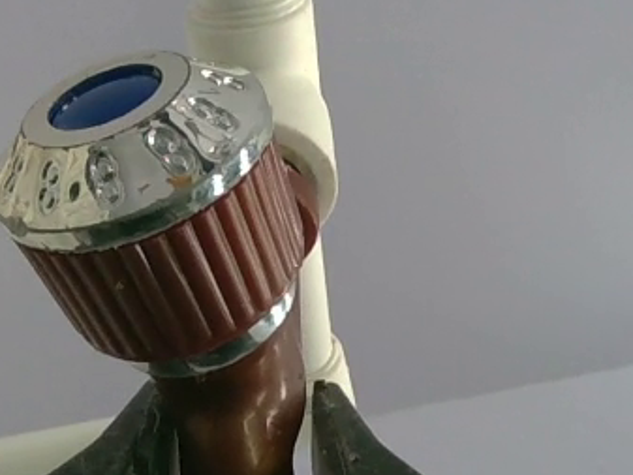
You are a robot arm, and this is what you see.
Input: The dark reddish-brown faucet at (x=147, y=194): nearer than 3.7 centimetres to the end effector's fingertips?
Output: Nope
